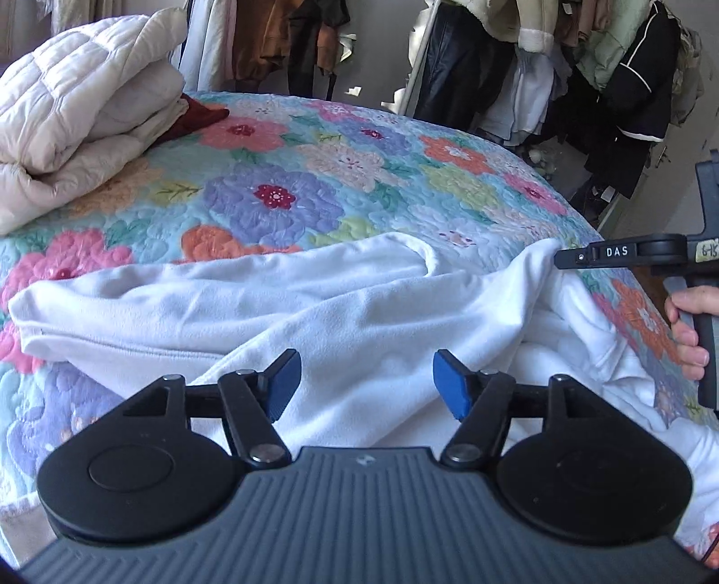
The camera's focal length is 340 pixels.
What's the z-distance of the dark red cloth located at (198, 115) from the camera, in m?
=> 0.467 m
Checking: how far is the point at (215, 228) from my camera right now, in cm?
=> 30.3 cm
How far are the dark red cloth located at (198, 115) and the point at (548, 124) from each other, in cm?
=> 139.5 cm
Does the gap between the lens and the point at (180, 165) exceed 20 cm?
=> Yes
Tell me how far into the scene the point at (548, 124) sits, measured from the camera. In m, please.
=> 1.216 m
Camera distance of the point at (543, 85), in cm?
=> 103.9 cm
